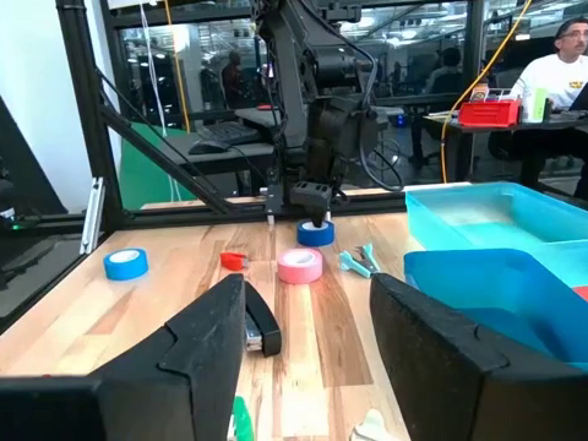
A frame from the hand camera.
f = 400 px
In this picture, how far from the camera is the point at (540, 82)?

approximately 231.7 centimetres

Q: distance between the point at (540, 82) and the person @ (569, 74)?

approximately 19.7 centimetres

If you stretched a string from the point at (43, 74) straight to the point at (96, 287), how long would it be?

approximately 279.3 centimetres

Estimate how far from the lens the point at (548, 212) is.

approximately 58.6 centimetres

